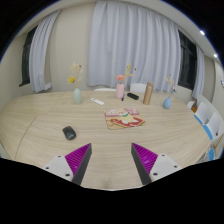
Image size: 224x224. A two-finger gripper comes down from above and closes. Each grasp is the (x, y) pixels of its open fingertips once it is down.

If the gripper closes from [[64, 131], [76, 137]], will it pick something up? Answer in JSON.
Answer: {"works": false, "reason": "finger_hits_object"}

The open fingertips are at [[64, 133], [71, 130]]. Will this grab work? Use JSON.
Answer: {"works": false, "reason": "too_narrow"}

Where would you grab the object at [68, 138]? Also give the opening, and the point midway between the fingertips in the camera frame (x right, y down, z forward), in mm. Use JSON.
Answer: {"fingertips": [[63, 136], [75, 130]], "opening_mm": 81, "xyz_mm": [-231, 118, 424]}

